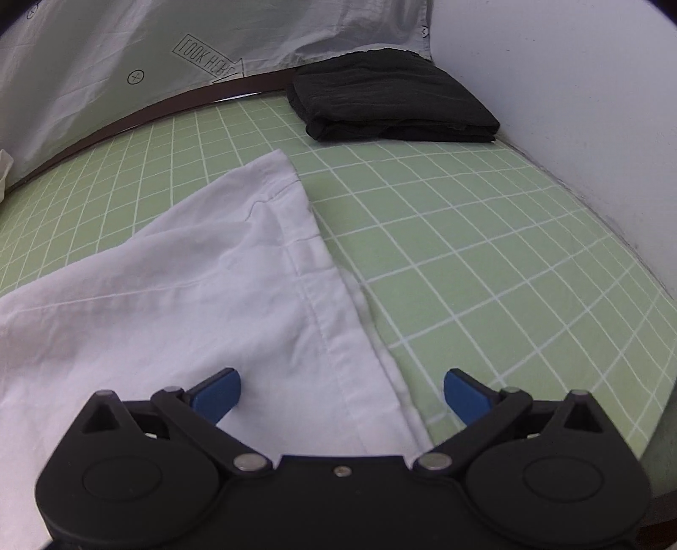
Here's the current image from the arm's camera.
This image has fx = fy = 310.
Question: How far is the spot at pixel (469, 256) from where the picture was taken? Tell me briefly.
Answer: I'd estimate 22.7 centimeters.

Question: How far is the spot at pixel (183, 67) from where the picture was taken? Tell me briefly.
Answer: I'd estimate 35.8 centimeters.

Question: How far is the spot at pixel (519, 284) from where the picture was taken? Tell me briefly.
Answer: I'd estimate 21.3 centimeters.

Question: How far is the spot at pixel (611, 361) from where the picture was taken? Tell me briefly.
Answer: I'd estimate 17.2 centimeters.

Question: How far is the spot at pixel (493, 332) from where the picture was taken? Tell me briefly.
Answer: I'd estimate 18.7 centimeters.

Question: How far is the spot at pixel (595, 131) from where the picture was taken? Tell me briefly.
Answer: I'd estimate 25.3 centimeters.

